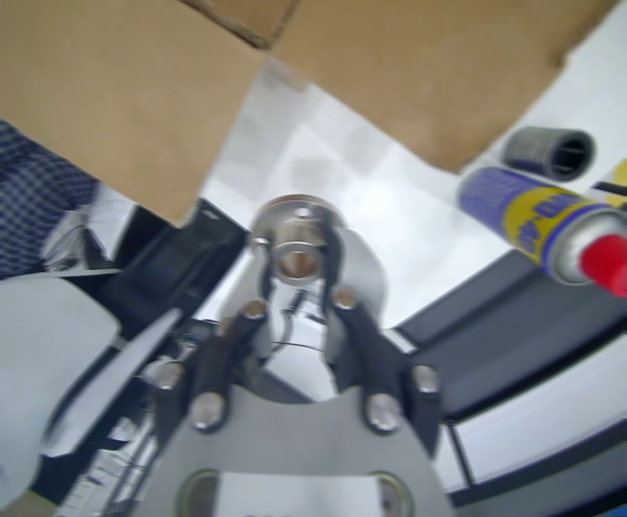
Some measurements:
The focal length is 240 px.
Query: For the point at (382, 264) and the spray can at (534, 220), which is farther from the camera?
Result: the point at (382, 264)
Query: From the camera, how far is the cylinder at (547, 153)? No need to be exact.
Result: 8 inches
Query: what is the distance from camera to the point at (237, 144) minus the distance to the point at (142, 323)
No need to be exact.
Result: -12 inches
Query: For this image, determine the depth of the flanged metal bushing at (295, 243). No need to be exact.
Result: 5 inches
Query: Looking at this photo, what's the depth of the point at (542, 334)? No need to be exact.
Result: 23 inches
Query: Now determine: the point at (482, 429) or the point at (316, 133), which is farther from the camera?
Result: the point at (482, 429)
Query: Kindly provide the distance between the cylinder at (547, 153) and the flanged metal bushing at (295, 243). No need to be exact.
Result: 10 inches
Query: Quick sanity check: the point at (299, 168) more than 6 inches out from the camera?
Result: yes
